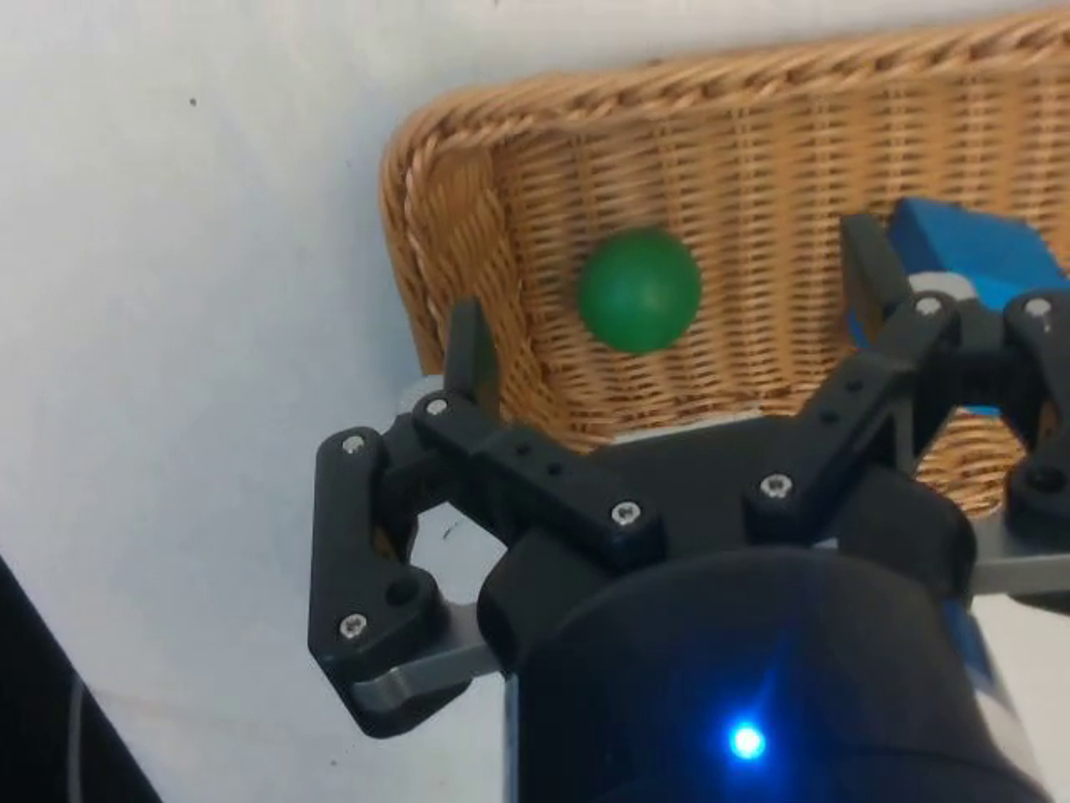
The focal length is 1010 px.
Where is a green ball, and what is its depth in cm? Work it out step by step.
Location: (641, 290)
Edge pixels: (598, 340), (678, 240)
Apparent span = sqrt((678 - 598)^2 + (340 - 240)^2) = 128 px
Actual span ≈ 4.5 cm
Distance = focal length * actual span / apparent span = 1010 * 4.5 / 128 = 35.5 cm
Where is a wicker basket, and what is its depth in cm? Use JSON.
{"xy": [751, 151], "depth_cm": 35.0}
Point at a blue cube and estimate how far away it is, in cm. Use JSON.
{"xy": [977, 251], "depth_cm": 33.4}
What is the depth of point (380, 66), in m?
0.348
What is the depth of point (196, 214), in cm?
38.6
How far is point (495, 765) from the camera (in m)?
0.613
